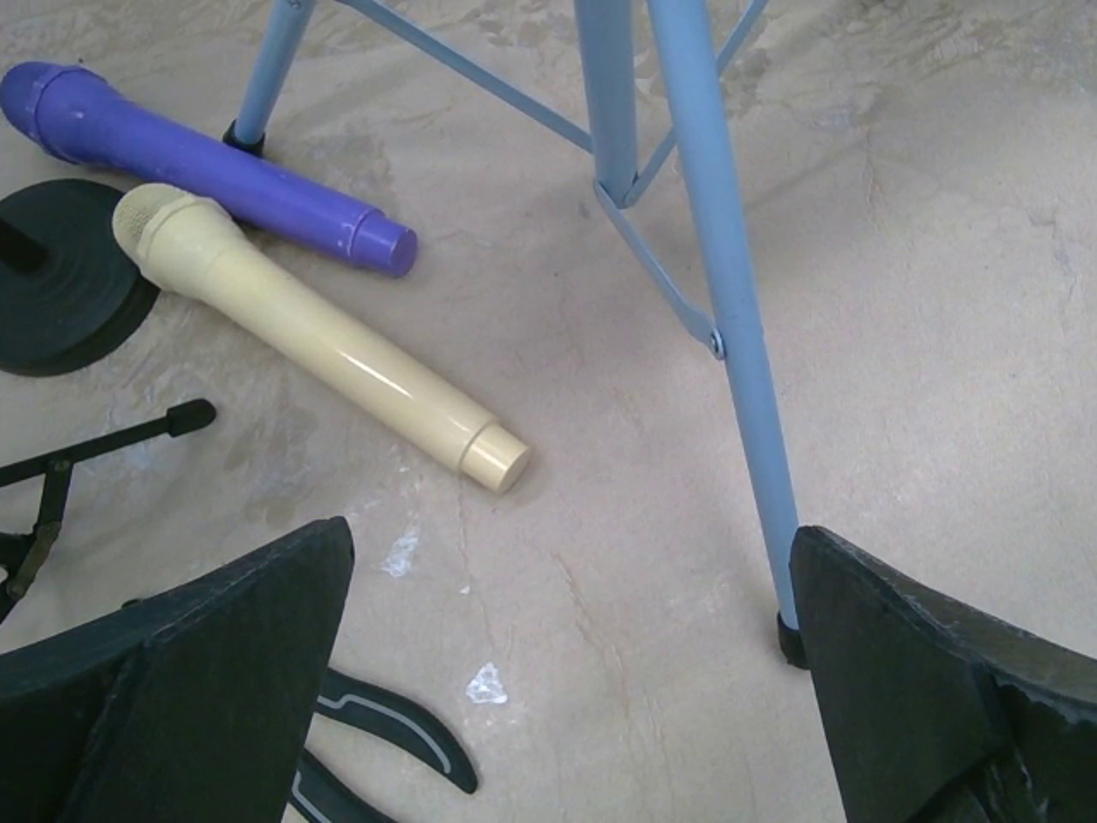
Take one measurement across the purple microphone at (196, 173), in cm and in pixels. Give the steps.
True size: about 23.0 cm
Edges: (4, 81), (404, 273)
Size in the image = sqrt((404 - 4)^2 + (273 - 81)^2) = 444 px
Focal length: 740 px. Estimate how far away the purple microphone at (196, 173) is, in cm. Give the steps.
Depth = focal length * true size / size in the image = 740 * 23.0 / 444 = 38.3 cm
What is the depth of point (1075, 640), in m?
0.306
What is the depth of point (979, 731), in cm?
7.5
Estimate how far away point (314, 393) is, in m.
0.362
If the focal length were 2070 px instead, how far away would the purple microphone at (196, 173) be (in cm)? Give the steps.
Depth = focal length * true size / size in the image = 2070 * 23.0 / 444 = 107.2 cm
